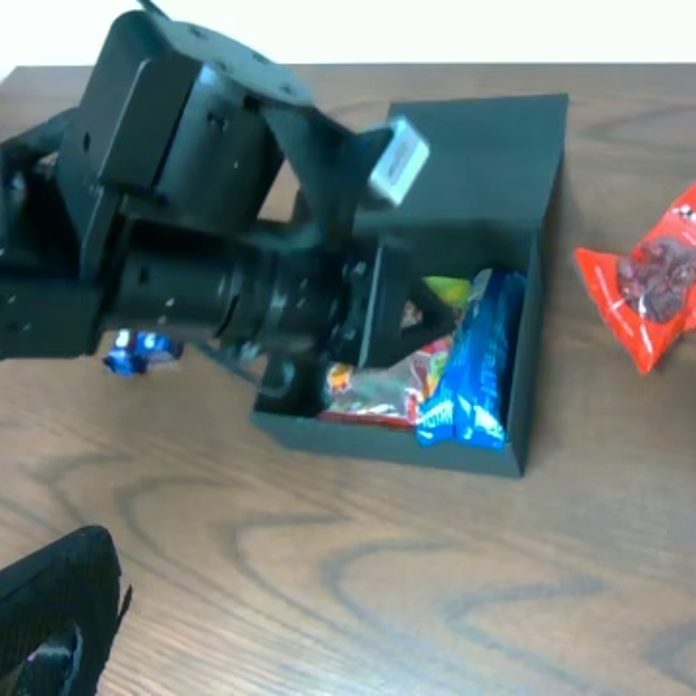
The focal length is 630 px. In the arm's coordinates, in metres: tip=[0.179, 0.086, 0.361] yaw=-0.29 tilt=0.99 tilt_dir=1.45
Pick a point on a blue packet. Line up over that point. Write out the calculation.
Blue packet: at (464, 408)
Spot straight below the gripper: (558, 685)
Offset right in the image ≈ -0.042 m
Offset up in the image ≈ 0.168 m
Image right, in the arm's axes = (cos(yaw), sin(yaw)) = (cos(-0.29), sin(-0.29)) = (0.958, -0.286)
Image up, in the arm's axes = (-sin(yaw), cos(yaw)) = (0.286, 0.958)
Move = offset right × image right + offset up × image up = -0.042 × (0.958, -0.286) + 0.168 × (0.286, 0.958) = (0.008, 0.173) m
Target = tip + move = (0.179, 0.086) + (0.008, 0.173) = (0.187, 0.259) m
Distance to move = √(0.008² + 0.173²) = 0.173 m
Already lined up (within 0.02 m)? 0.173 ≥ 0.02, so no
